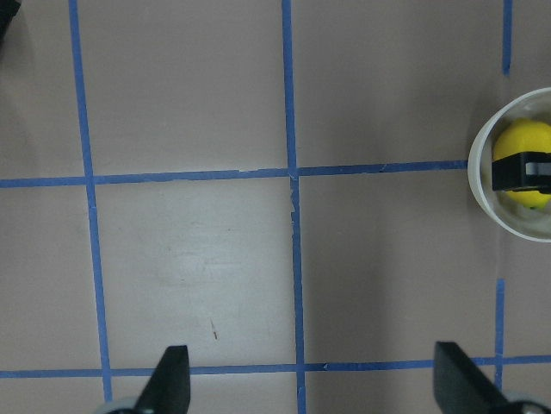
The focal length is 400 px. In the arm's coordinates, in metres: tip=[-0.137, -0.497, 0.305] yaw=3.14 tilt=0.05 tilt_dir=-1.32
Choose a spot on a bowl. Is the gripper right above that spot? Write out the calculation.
Bowl: pixel (495, 211)
Spot straight below the gripper: (293, 239)
Gap right in the picture ≈ 0.217 m
Gap up in the picture ≈ 0.031 m
Picture right, in the arm's axes = (cos(yaw), sin(yaw)) = (cos(3.14), sin(3.14)) = (-1.000, 0.002)
Picture up, in the arm's axes = (-sin(yaw), cos(yaw)) = (-0.002, -1.000)
Move = gap right × picture right + gap up × picture up = 0.217 × (-1.000, 0.002) + 0.031 × (-0.002, -1.000) = (-0.217, -0.031) m
Goal = tip + move = (-0.137, -0.497) + (-0.217, -0.031) = (-0.354, -0.528) m
Distance to move = √((-0.217)² + (-0.031)²) = 0.219 m
Lined up (within 0.02 m)? 0.219 ≥ 0.02, so no
